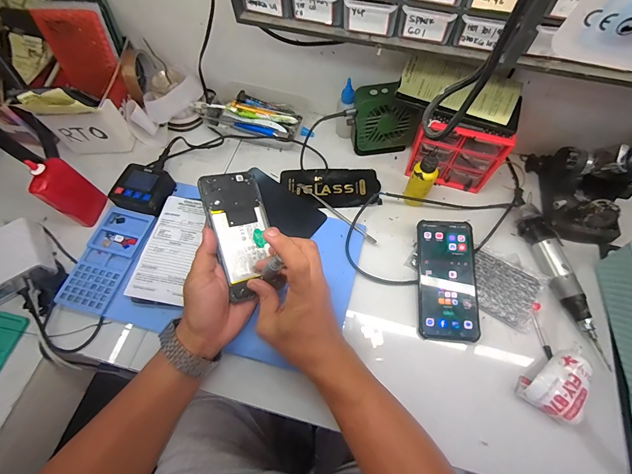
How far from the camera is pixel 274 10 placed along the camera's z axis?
33.0 centimetres

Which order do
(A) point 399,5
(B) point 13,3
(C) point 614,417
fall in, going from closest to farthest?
(A) point 399,5
(C) point 614,417
(B) point 13,3

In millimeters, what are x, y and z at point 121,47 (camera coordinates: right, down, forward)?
(-321, -316, 537)

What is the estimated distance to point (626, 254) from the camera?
1.307ft

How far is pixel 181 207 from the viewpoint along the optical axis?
494 mm

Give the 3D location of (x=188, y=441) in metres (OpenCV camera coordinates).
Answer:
(-0.204, 0.328, 0.535)

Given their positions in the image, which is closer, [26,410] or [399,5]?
[399,5]

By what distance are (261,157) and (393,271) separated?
296 mm

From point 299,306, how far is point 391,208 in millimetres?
256

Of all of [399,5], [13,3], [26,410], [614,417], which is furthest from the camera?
[13,3]

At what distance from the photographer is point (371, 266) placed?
463 millimetres

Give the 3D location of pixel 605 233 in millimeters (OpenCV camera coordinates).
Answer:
(429, -5, 453)

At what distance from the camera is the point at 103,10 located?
0.49 m

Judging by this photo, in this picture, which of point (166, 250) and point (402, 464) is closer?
point (402, 464)

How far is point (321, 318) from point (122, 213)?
0.36m

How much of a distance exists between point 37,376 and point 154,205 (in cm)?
25.8

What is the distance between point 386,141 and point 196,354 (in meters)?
0.41

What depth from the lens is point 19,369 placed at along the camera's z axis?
0.43 metres

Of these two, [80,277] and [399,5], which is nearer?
[399,5]

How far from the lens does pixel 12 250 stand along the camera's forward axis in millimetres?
468

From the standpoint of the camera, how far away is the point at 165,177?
0.50 m

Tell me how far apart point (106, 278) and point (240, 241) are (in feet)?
0.67

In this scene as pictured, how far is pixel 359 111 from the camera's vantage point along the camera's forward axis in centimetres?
47.4
